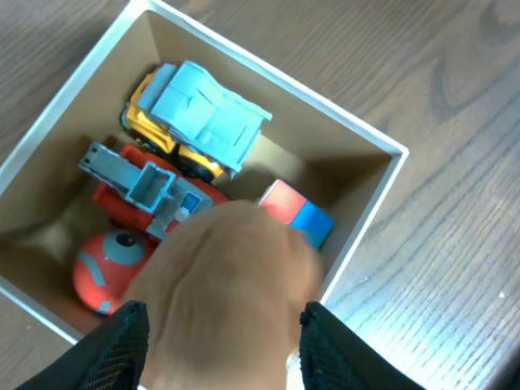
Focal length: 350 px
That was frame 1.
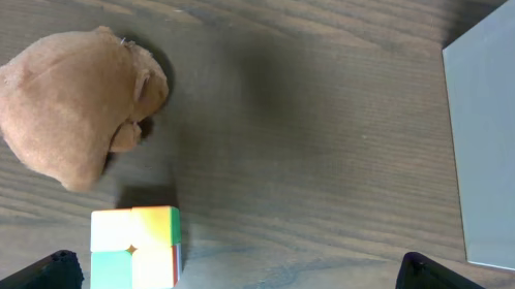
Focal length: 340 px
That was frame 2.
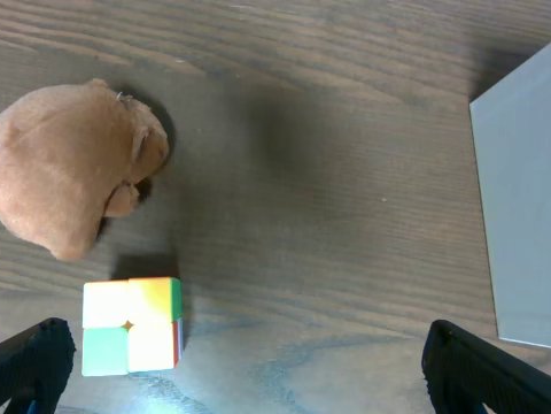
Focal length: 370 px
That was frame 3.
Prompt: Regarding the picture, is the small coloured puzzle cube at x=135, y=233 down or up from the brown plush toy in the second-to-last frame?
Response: down

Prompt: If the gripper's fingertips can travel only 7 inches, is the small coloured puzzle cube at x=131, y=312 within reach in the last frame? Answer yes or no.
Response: yes

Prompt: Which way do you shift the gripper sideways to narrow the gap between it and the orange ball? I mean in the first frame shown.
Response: left

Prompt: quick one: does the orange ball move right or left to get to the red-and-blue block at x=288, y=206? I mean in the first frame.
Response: right

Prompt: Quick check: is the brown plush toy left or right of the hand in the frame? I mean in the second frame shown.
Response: left

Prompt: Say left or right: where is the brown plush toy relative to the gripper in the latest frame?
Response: left

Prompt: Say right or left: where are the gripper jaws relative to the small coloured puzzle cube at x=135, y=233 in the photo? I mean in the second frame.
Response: right

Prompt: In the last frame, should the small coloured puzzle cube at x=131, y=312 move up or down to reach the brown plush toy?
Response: up

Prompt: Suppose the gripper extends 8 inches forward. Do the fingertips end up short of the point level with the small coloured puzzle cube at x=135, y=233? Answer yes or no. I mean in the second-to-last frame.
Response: no

